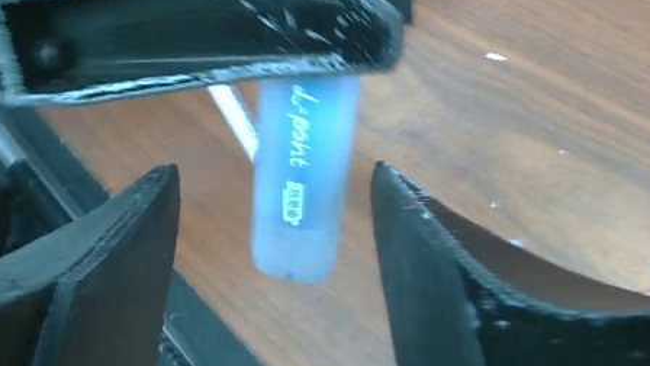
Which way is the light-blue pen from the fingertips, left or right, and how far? Roughly 0.8 cm right.
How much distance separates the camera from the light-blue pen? Maybe 12.7 cm.
